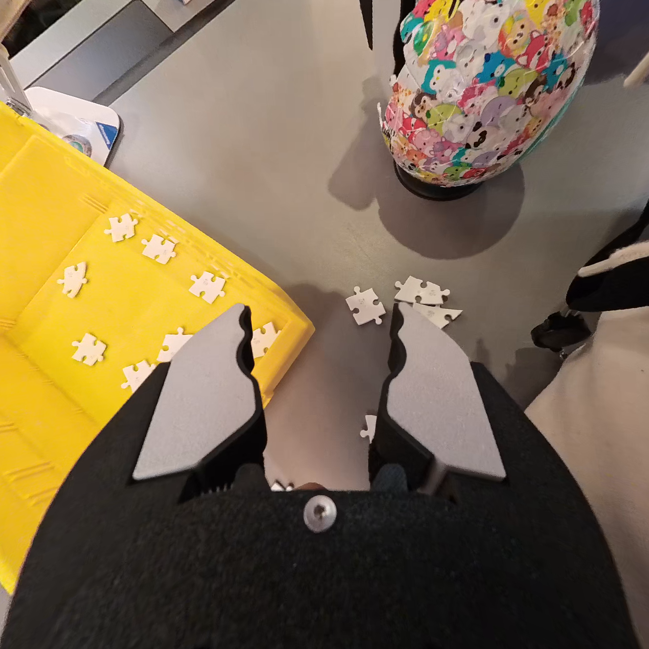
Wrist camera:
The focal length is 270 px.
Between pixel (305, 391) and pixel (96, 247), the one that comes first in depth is pixel (305, 391).
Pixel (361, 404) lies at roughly 233 millimetres from the camera.
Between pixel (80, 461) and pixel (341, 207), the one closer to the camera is pixel (80, 461).
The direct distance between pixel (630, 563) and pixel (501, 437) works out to 167 millimetres.
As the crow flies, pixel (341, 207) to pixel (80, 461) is 261 millimetres.
